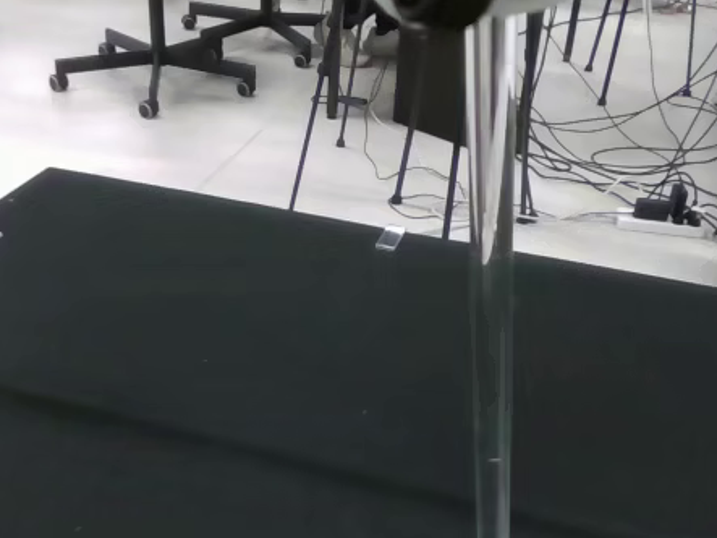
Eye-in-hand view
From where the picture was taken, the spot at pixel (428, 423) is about 0.641 meters away.
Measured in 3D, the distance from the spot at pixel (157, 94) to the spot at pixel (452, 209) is 1.165 meters.
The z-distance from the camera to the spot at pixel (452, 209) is 2.776 meters.
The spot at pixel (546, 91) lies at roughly 3.734 meters from the camera.
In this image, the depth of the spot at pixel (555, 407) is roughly 0.666 meters.
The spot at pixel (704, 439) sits 0.645 meters from the camera.
